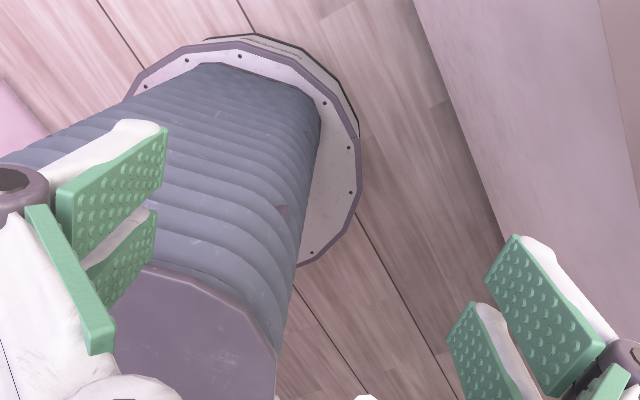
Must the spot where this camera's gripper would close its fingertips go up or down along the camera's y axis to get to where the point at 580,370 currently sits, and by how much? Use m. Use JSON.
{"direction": "down", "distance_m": 0.024}

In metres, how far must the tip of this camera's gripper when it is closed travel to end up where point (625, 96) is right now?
0.186

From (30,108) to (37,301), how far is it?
1380 millimetres

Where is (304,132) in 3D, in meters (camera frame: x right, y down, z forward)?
(-0.026, -0.113, 0.661)

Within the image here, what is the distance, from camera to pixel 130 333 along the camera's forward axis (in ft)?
0.905

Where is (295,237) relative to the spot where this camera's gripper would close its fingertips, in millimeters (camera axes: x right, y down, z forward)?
(-29, 27, 309)

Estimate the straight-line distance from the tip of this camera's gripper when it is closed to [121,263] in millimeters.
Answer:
62

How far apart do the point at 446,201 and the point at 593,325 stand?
3.793 feet

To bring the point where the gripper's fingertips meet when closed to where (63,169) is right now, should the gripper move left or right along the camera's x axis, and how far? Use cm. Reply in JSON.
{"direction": "left", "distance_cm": 5.6}

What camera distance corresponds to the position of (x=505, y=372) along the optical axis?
0.116 metres

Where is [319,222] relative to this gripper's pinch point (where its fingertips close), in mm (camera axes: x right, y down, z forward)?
(-3, 39, 832)

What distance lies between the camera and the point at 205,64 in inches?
31.11

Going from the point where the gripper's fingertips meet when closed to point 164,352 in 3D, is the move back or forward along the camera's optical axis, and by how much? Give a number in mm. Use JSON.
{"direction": "forward", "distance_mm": 148}

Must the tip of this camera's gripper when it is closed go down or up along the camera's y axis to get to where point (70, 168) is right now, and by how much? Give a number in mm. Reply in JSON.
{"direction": "up", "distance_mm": 22}

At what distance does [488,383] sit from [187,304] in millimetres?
199

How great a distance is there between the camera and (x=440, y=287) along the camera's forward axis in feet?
4.453

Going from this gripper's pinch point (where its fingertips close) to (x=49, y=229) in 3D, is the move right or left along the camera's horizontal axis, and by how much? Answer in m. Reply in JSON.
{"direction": "left", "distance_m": 0.048}

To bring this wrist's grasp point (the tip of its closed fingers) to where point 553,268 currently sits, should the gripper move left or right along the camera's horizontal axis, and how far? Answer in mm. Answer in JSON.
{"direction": "right", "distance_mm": 65}

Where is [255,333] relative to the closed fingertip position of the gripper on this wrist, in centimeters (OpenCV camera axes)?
(-4.5, 7.6, 13.5)

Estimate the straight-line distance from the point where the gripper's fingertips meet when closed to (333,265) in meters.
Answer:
1.224
